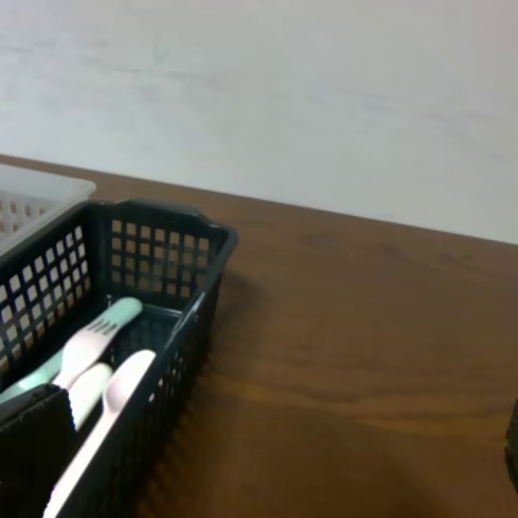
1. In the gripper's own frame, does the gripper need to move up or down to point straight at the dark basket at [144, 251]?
down
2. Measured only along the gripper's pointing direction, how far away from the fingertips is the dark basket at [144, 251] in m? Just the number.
0.270
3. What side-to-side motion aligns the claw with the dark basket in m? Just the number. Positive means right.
-0.115
